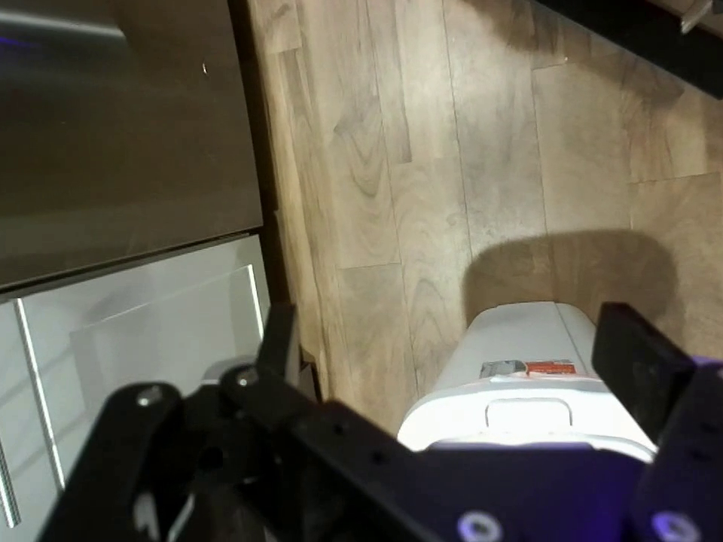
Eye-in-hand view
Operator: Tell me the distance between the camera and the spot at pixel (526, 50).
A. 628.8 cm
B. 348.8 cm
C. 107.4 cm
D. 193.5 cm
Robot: C.
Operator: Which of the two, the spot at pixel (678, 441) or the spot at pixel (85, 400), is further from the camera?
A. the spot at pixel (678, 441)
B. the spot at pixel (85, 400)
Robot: B.
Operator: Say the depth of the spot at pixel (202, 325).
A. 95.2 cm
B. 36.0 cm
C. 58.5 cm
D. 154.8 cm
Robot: A.
